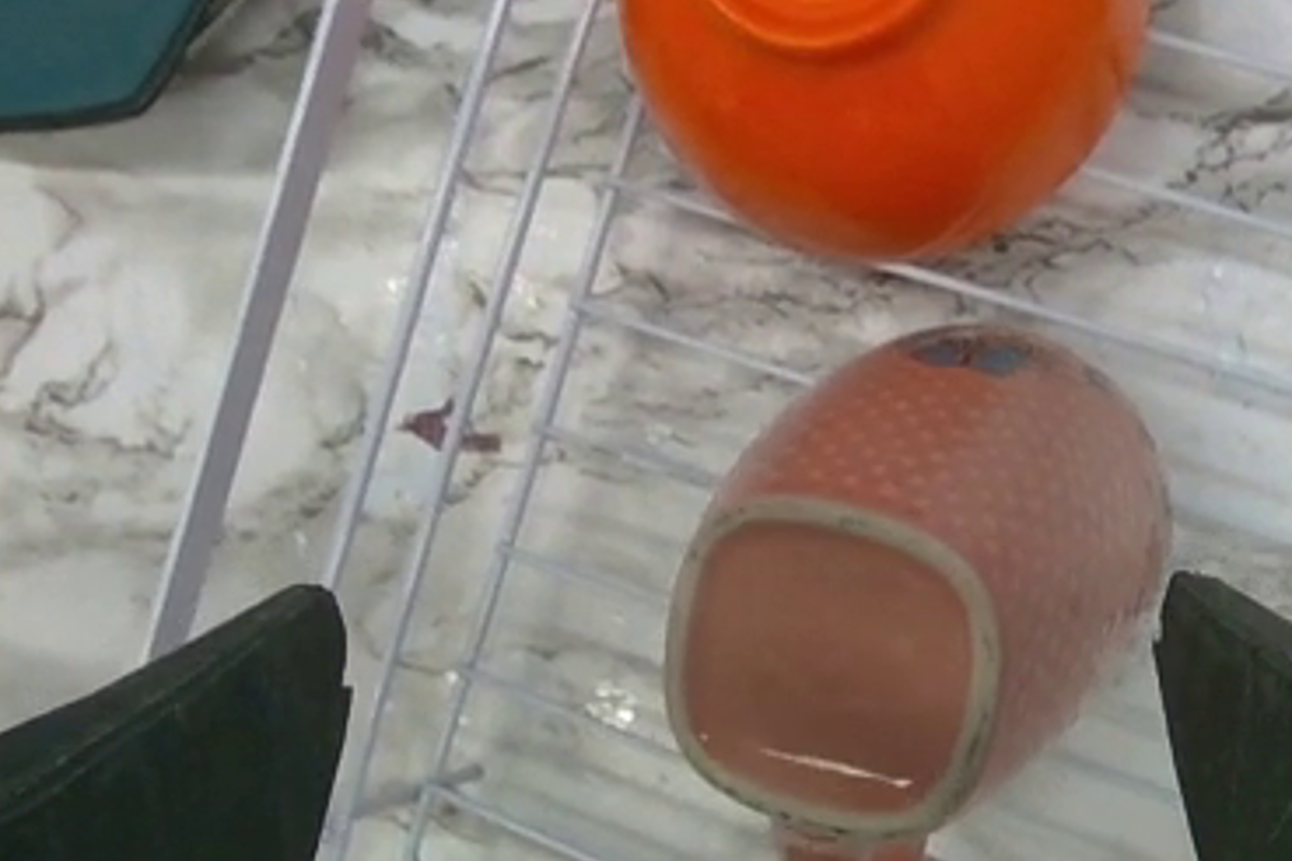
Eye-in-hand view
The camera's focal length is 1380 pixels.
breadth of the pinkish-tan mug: 63 millimetres
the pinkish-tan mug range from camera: 190 millimetres
